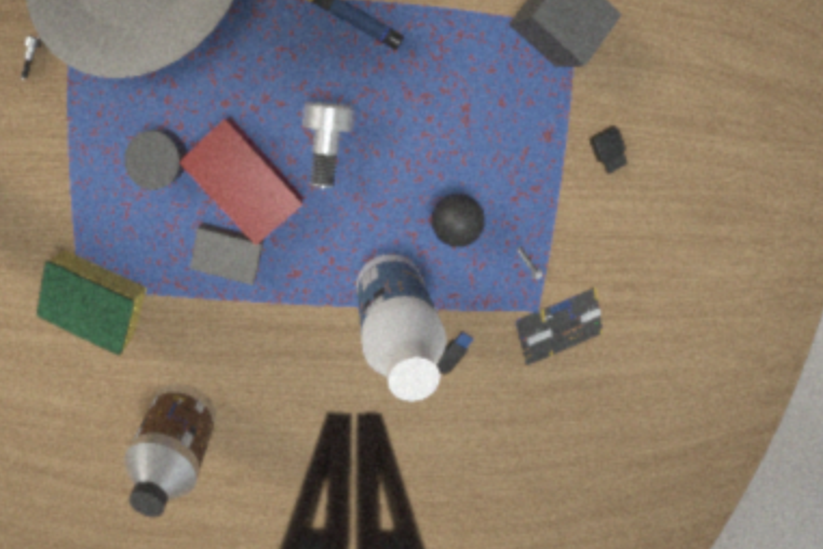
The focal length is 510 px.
For a straight-on approach to the block near [567, 18], what lateral and vertical repositioning does the gripper need first?
[A] 0.150 m left; 0.096 m down
[B] 0.150 m right; 0.096 m down
[C] 0.150 m right; 0.096 m up
[D] 0.150 m left; 0.096 m up
Answer: [C] 0.150 m right; 0.096 m up
With respect to the gripper, is the cylinder located on the left or on the right?
[A] left
[B] right
Answer: [A] left
Quick one: lateral offset from the jaws to the point at [234, 217]?
[A] 0.093 m right
[B] 0.093 m left
Answer: [B] 0.093 m left
